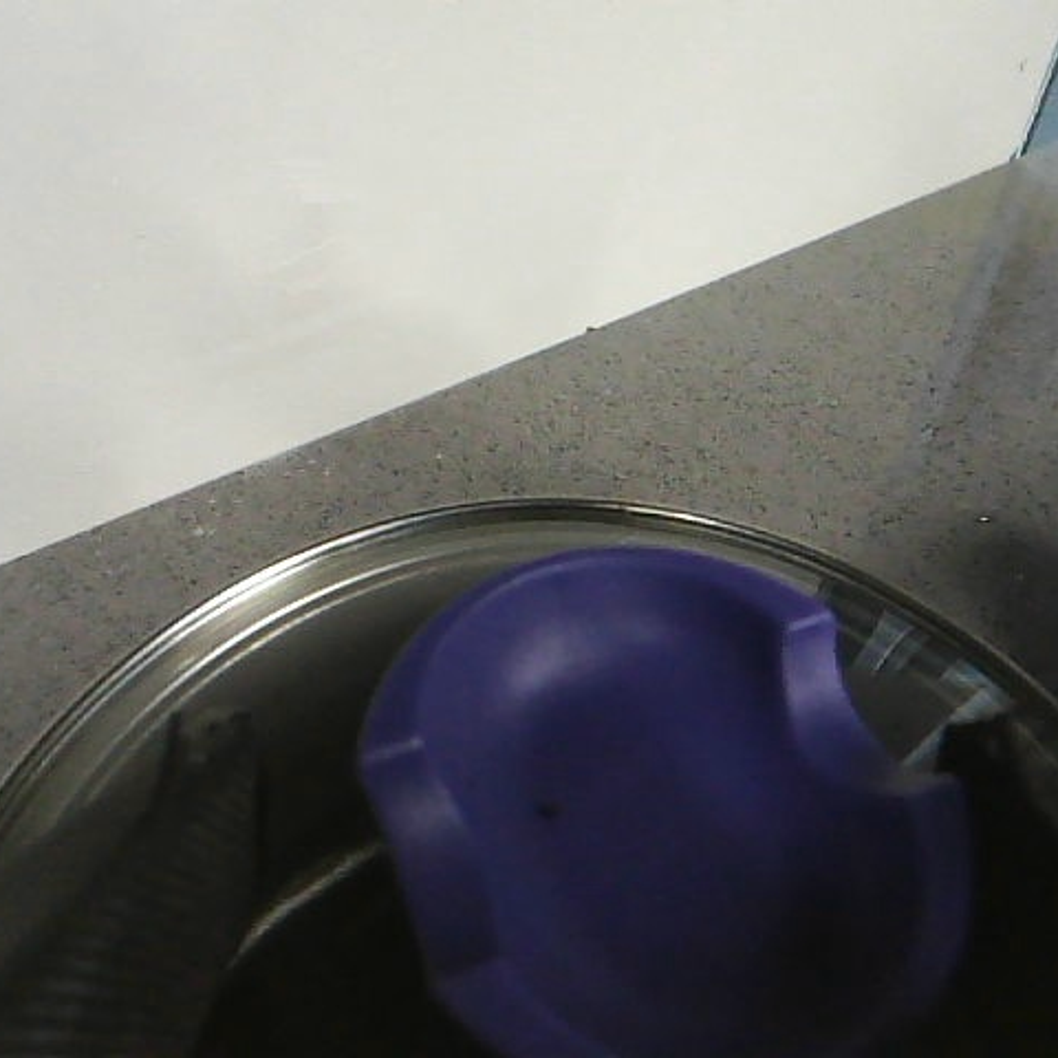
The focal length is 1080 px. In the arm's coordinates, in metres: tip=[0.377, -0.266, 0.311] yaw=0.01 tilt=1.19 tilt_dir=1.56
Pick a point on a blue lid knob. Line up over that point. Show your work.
Blue lid knob: at (660, 818)
Going straight down, the gripper lands at: (601, 794)
Gap right in the image ≈ 0.006 m
Gap up in the image ≈ -0.002 m
Image right, in the arm's axes = (cos(yaw), sin(yaw)) = (cos(0.01), sin(0.01)) = (1.000, 0.010)
Image up, in the arm's axes = (-sin(yaw), cos(yaw)) = (-0.010, 1.000)
Move = gap right × image right + gap up × image up = 0.006 × (1.000, 0.010) + (-0.002) × (-0.010, 1.000) = (0.006, -0.002) m
New position = tip + move = (0.377, -0.266) + (0.006, -0.002) = (0.383, -0.268) m
Distance to move = √(0.006² + (-0.002)²) = 0.006 m
Lined up already (within 0.02 m)? 0.006 < 0.02, so yes
